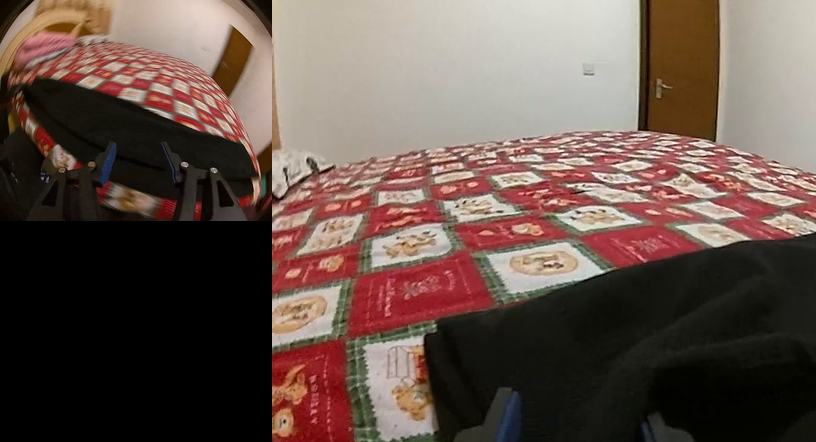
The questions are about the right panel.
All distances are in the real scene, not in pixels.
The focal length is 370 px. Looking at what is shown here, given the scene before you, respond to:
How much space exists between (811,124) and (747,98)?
2.295 ft

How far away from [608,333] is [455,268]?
152 mm

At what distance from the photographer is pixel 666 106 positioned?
283.1 centimetres

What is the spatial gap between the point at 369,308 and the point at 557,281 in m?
0.132

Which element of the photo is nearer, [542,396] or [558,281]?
[542,396]

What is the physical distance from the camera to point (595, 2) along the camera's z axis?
2417mm

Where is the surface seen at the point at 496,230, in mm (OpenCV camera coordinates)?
(-46, 9, 362)

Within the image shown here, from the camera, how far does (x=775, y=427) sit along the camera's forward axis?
0.117 m

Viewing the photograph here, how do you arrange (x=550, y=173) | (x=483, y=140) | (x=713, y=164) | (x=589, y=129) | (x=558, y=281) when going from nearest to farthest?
(x=558, y=281) < (x=550, y=173) < (x=713, y=164) < (x=483, y=140) < (x=589, y=129)

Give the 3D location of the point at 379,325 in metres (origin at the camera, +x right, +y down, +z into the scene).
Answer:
(-0.102, 0.059, 0.205)

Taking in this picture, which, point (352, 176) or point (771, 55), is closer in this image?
point (352, 176)

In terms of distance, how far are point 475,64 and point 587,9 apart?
0.932 meters

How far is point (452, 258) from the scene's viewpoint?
29.7cm

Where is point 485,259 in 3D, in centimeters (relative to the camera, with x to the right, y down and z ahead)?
(-4.6, 3.0, 29.0)

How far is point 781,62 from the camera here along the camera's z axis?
233.1 cm

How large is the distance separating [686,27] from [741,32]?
0.537 meters

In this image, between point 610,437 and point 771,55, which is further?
point 771,55

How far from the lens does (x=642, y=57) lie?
2.689 m

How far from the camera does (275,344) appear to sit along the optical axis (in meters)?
0.183

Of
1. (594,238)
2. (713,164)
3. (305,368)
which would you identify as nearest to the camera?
(305,368)

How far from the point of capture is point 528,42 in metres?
2.335

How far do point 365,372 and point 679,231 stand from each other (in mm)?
305

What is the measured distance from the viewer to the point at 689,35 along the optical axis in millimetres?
2722
